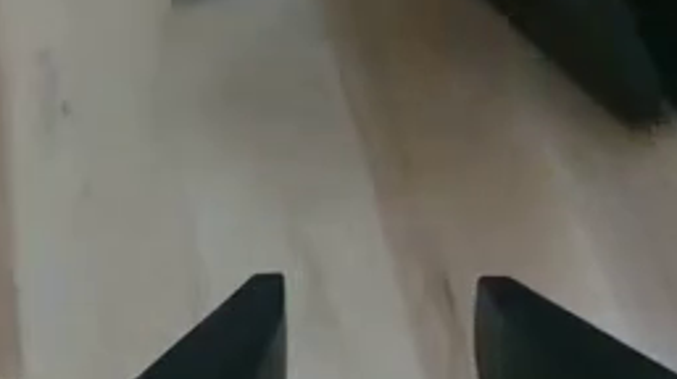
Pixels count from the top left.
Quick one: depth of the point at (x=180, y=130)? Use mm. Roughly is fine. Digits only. 209
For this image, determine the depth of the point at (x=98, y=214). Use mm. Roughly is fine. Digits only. 202
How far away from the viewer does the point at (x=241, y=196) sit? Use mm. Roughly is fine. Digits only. 201
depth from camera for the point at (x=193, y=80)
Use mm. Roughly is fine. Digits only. 215
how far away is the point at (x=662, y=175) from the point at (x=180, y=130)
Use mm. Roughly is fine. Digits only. 113
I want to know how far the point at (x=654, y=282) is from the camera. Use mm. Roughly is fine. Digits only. 185
